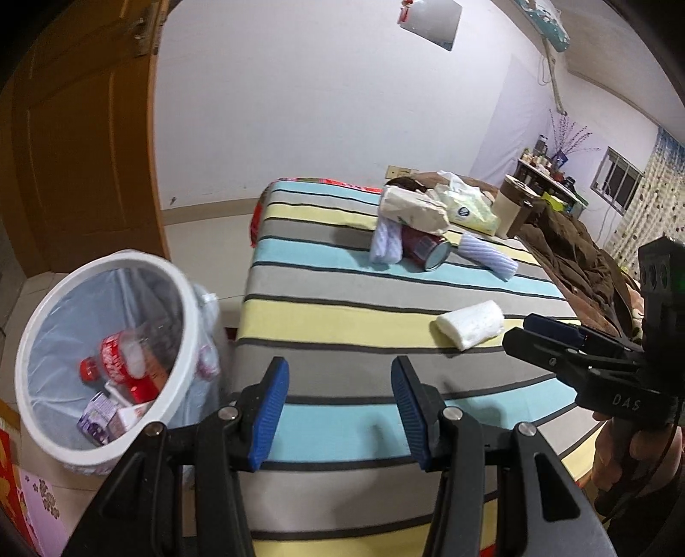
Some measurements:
camera depth of the red bottle at (116, 356) (inches): 8
the red bottle at (116, 356) / the white trash bin at (180, 300) distance (inches): 4
range to the spot at pixel (478, 237) (inches): 18
3D distance between the striped bed at (343, 309) and the spot at pixel (249, 141) (inches): 45
the white trash bin at (180, 300) distance from viewpoint (inches): 9
